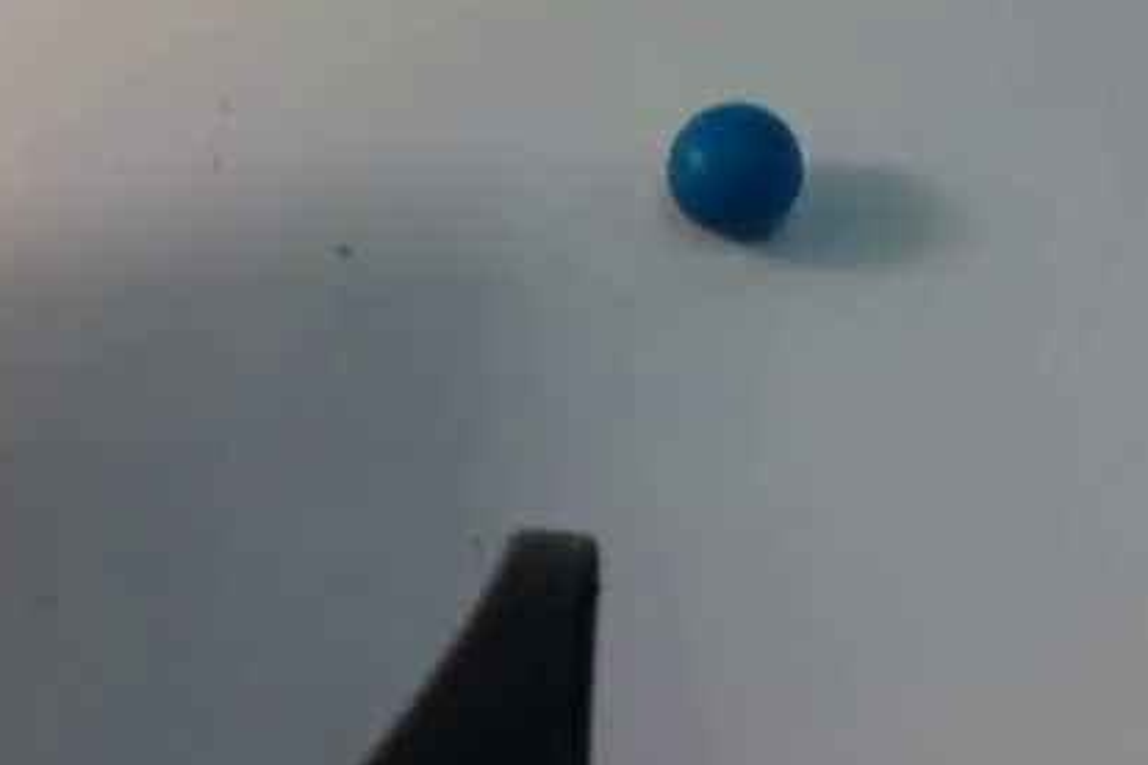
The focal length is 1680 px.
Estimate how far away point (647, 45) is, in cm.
60.5
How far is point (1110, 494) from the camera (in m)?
0.480
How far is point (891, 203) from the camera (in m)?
0.552
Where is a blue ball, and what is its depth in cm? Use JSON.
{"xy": [736, 153], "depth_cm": 51.6}
